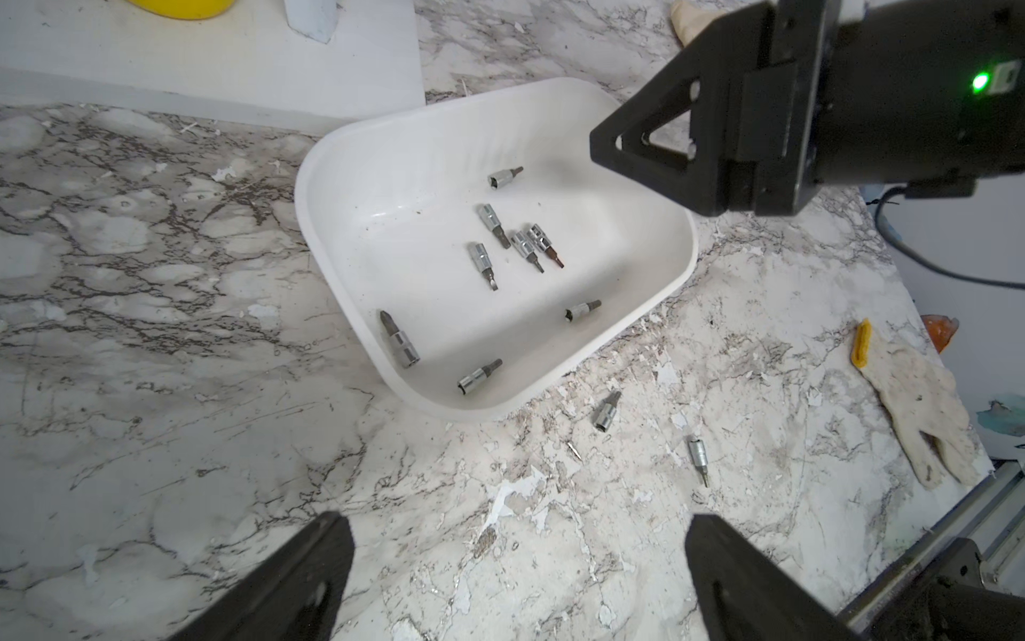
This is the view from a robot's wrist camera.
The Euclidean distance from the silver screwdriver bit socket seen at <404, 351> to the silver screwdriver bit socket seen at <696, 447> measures 233 mm.
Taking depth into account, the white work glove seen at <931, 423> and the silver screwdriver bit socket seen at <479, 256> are 554 mm apart.
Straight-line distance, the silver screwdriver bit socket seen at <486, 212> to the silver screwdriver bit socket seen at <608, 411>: 170 mm.
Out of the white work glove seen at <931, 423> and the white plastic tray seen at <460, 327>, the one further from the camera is the white work glove.
